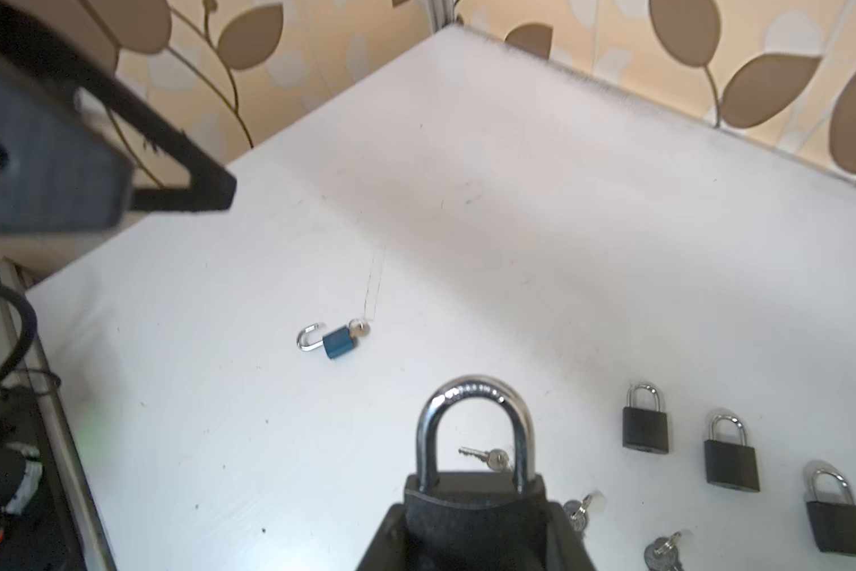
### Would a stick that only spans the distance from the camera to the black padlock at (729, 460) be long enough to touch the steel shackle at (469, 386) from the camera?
yes

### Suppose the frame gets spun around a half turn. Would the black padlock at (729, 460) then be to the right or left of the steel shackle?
left

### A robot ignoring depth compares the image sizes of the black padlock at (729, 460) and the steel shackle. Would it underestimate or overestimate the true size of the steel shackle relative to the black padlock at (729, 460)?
overestimate

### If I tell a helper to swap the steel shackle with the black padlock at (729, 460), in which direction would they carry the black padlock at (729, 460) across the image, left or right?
left

